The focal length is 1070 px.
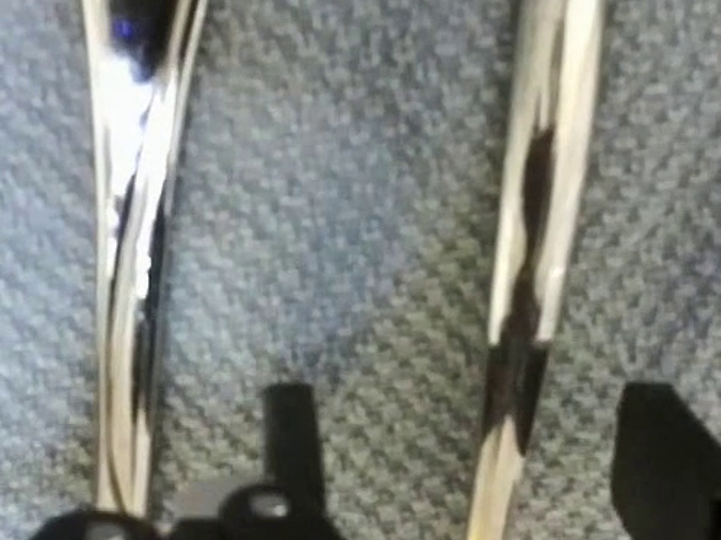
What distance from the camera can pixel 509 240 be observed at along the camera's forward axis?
0.562 feet

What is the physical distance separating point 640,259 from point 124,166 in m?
0.083

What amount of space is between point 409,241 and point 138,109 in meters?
0.047

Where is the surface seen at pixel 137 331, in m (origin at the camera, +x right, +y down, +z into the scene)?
(-0.036, 0.010, 0.168)

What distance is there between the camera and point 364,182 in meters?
0.169

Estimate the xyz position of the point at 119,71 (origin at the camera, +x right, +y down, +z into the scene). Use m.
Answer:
(-0.036, -0.030, 0.160)

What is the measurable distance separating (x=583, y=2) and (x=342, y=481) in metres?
0.085

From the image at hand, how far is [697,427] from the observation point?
5.86 inches

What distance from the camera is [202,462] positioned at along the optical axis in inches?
6.91

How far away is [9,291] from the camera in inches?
6.55

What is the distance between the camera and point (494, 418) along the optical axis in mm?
178

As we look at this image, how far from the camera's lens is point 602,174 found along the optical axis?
17.2 cm

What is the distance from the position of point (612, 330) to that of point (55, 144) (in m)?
0.094

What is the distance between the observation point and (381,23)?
164 millimetres

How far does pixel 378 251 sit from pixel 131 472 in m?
0.055

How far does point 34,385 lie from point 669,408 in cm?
9.9

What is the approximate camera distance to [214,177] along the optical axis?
0.166 metres

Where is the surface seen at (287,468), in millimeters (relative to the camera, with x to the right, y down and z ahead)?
(-10, 26, 136)
